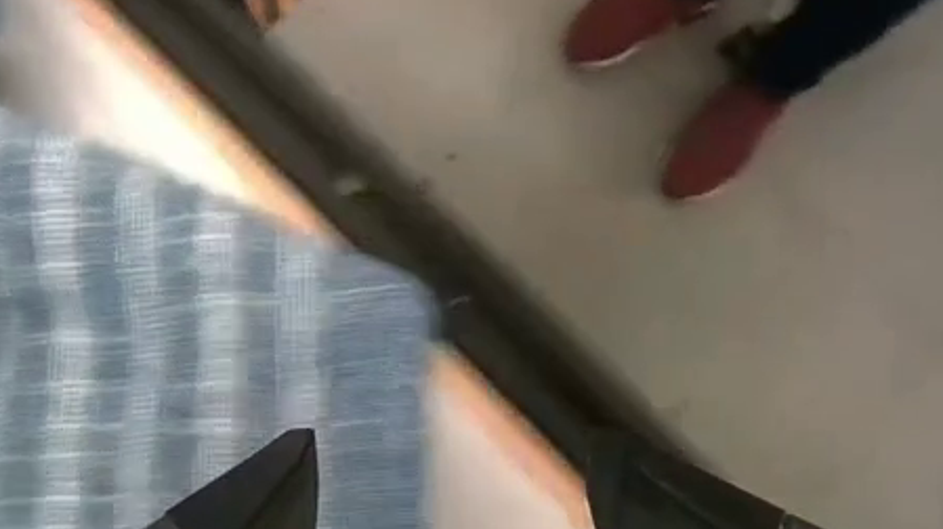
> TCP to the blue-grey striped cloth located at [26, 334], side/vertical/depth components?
That's 0.088 m to the left, 0.007 m up and 0.041 m forward.
